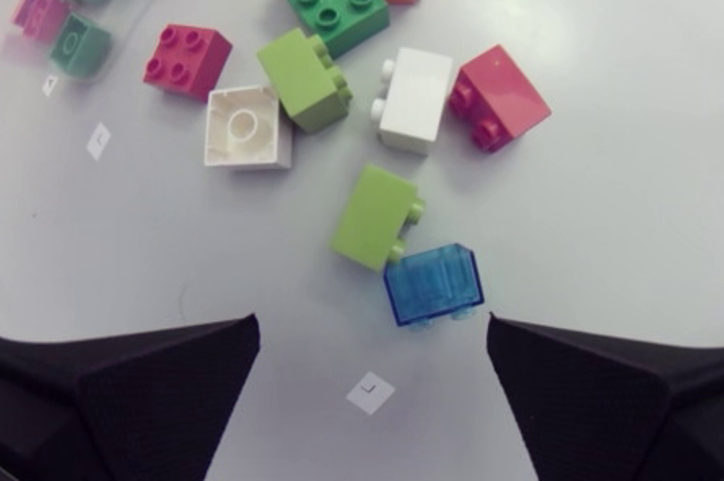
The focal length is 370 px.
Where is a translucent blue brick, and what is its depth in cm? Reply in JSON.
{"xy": [431, 281], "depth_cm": 12.2}
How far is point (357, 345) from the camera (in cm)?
15.6
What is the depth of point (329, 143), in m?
0.152
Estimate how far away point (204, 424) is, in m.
0.070
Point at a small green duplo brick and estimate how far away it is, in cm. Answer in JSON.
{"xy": [384, 203], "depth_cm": 12.1}
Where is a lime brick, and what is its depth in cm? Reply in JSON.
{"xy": [306, 78], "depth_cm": 12.0}
